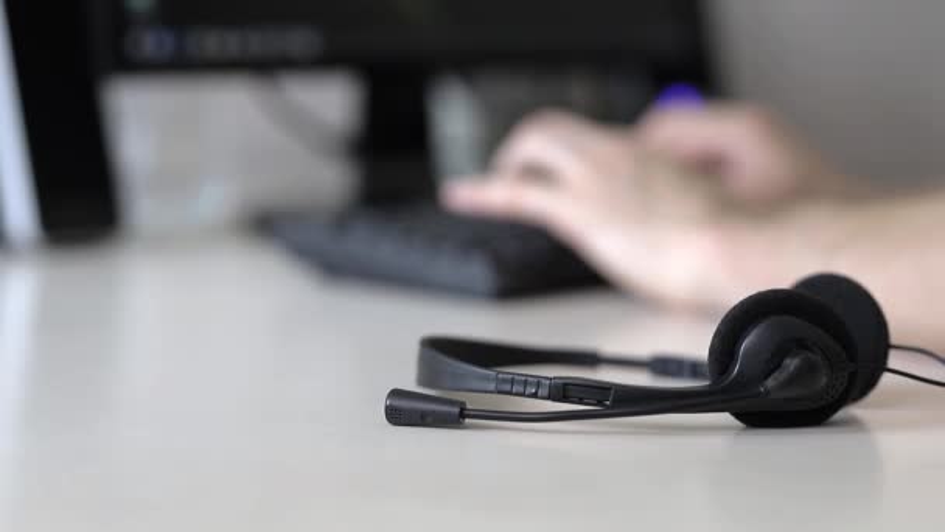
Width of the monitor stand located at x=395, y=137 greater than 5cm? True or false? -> true
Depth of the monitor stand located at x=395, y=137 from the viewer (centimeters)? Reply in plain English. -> The distance between the lens and the monitor stand located at x=395, y=137 is 172.2cm.
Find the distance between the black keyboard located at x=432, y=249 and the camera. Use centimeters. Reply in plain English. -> Relative to the camera, the black keyboard located at x=432, y=249 sits at a depth of 120.8cm.
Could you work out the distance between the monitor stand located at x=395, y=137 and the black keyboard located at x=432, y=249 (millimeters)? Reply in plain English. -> In the real scene, the monitor stand located at x=395, y=137 and the black keyboard located at x=432, y=249 are separated by 527mm, point to point.
